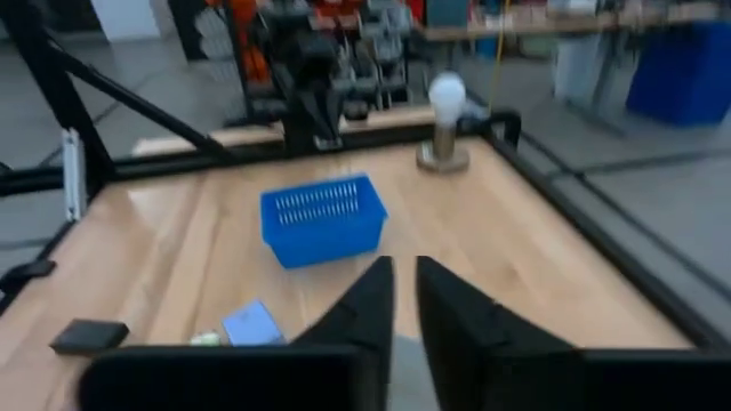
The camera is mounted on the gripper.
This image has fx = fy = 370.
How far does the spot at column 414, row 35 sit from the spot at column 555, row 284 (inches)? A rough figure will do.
~78 inches
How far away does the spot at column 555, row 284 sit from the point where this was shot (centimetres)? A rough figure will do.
~42 centimetres
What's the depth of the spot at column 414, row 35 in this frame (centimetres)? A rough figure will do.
~209 centimetres
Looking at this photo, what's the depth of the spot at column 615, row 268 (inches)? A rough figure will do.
~17 inches
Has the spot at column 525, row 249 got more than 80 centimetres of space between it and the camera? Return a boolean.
False
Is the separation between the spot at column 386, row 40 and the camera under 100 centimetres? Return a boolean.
False
